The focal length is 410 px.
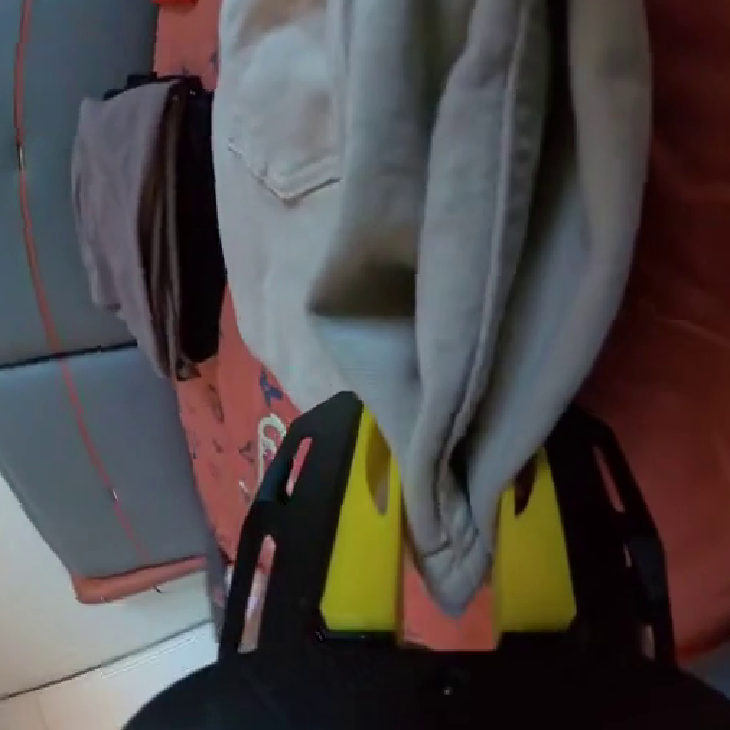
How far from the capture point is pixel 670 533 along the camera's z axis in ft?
0.340

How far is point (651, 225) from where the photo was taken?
0.298 feet

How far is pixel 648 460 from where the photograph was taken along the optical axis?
0.107m

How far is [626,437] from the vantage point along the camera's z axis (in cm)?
11.2
